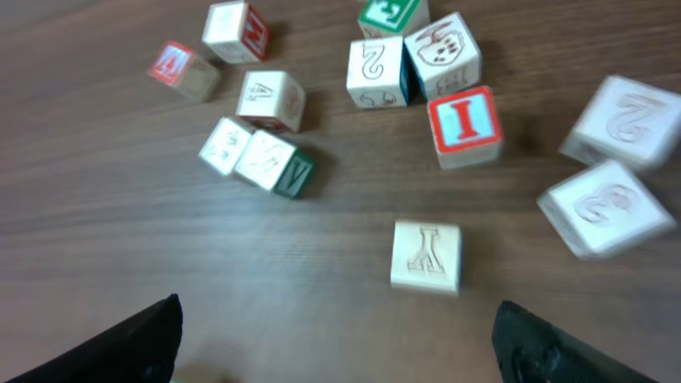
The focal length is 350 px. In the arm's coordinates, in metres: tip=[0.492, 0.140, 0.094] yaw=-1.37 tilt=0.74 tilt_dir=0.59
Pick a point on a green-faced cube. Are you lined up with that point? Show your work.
Green-faced cube: at (272, 164)
Spot straight below the gripper: (399, 297)
Gap right in the image ~ -0.066 m
Gap up in the image ~ 0.074 m
Image right, in the arm's axes = (cos(yaw), sin(yaw)) = (cos(-1.37), sin(-1.37)) = (0.199, -0.980)
Image up, in the arm's axes = (-sin(yaw), cos(yaw)) = (0.980, 0.199)
Move = gap right * image right + gap up * image up = -0.066 * (0.199, -0.980) + 0.074 * (0.980, 0.199) = (0.059, 0.079) m
Goal = tip + move = (0.492, 0.140) + (0.059, 0.079) = (0.551, 0.219) m
Length of the move = sqrt(0.059**2 + 0.079**2) = 0.099 m
Lined up (within 0.02 m)? 0.099 >= 0.02, so no
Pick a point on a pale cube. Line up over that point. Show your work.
Pale cube: at (603, 212)
Spot straight below the gripper: (399, 297)
Gap right in the image ~ 0.091 m
Gap up in the image ~ 0.037 m
Image right, in the arm's axes = (cos(yaw), sin(yaw)) = (cos(-1.37), sin(-1.37)) = (0.199, -0.980)
Image up, in the arm's axes = (-sin(yaw), cos(yaw)) = (0.980, 0.199)
Move = gap right * image right + gap up * image up = 0.091 * (0.199, -0.980) + 0.037 * (0.980, 0.199) = (0.054, -0.082) m
Goal = tip + move = (0.492, 0.140) + (0.054, -0.082) = (0.546, 0.058) m
Length of the move = sqrt(0.054**2 + (-0.082)**2) = 0.098 m
Lined up already (within 0.02 m)? 0.098 >= 0.02, so no
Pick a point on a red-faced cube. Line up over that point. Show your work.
Red-faced cube: at (462, 113)
Spot straight below the gripper: (399, 297)
Gap right in the image ~ 0.039 m
Gap up in the image ~ 0.088 m
Image right, in the arm's axes = (cos(yaw), sin(yaw)) = (cos(-1.37), sin(-1.37)) = (0.199, -0.980)
Image up, in the arm's axes = (-sin(yaw), cos(yaw)) = (0.980, 0.199)
Move = gap right * image right + gap up * image up = 0.039 * (0.199, -0.980) + 0.088 * (0.980, 0.199) = (0.094, -0.021) m
Goal = tip + move = (0.492, 0.140) + (0.094, -0.021) = (0.586, 0.119) m
Length of the move = sqrt(0.094**2 + (-0.021)**2) = 0.096 m
Lined up already (within 0.02 m)? 0.096 >= 0.02, so no
